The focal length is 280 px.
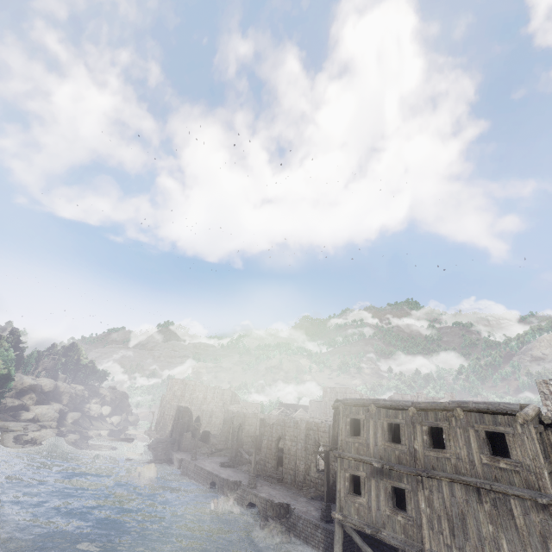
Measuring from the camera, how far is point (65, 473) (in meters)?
35.1

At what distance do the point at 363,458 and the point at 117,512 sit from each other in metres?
24.9

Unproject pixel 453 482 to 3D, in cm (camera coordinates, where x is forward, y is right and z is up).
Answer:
(1181, 759, -884)

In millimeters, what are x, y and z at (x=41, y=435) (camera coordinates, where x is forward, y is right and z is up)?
(65000, -55148, -37477)

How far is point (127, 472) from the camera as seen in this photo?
3566cm

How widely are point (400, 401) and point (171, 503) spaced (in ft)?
90.4

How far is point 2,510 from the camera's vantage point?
2306 cm

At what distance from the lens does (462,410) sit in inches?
490

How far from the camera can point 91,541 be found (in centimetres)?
2016

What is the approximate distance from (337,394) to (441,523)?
44275 mm

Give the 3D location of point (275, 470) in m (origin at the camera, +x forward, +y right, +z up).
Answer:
(34.03, -0.05, -23.98)

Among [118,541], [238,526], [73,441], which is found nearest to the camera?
[118,541]

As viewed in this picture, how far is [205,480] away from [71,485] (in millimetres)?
14942

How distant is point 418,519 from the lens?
12250 millimetres

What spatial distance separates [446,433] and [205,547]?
19950mm

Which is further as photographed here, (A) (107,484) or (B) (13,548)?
(A) (107,484)

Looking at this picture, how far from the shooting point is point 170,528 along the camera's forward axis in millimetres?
23000

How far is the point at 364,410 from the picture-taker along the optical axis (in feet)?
52.2

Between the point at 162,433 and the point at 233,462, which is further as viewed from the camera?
the point at 162,433

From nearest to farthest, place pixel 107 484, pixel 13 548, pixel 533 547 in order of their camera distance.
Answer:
pixel 533 547, pixel 13 548, pixel 107 484

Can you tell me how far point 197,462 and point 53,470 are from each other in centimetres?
1812

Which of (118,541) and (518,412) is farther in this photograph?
(118,541)

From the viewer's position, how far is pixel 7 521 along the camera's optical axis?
21.3m
